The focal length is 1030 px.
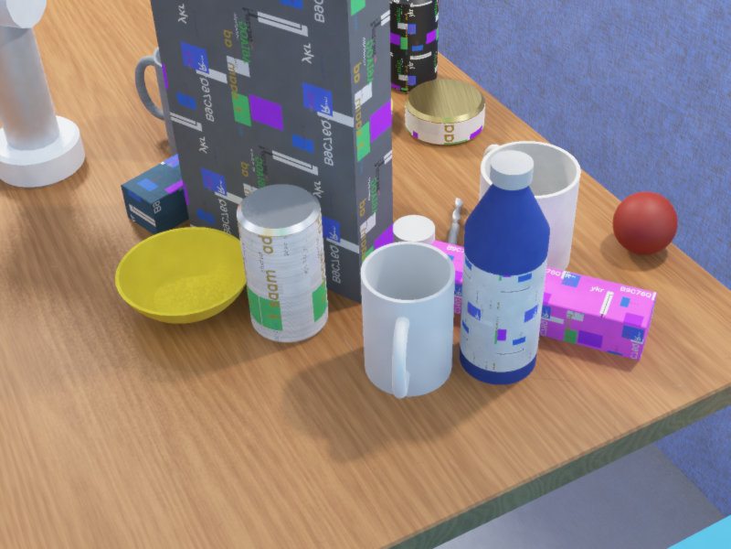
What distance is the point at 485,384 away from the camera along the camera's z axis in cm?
82.7

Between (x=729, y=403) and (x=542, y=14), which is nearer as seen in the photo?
(x=729, y=403)

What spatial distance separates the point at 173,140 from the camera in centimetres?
106.9

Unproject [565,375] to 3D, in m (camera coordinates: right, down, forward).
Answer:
(0.161, 0.081, 0.832)

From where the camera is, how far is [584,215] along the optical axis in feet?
3.246

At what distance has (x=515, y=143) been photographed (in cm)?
91.6

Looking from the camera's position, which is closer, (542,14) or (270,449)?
(270,449)

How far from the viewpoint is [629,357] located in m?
0.843

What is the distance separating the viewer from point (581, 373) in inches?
32.80

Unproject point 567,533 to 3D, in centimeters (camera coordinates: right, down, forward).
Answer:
(31.7, 40.5, 162.0)

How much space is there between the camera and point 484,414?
2.636ft

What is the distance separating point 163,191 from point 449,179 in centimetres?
28.3

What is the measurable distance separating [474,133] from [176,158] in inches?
12.20

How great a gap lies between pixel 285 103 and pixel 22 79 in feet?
1.063

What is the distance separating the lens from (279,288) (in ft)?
2.707

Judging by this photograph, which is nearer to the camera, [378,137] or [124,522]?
[124,522]

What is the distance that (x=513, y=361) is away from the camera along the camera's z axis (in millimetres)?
811

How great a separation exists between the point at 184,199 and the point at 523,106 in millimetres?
926

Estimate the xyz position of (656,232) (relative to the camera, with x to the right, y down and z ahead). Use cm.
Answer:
(25.5, -3.6, 90.5)

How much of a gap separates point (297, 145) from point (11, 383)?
11.96 inches

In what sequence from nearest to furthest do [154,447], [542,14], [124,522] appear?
1. [124,522]
2. [154,447]
3. [542,14]

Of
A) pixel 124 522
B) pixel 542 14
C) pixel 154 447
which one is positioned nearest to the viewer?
pixel 124 522

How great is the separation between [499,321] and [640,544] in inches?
37.79
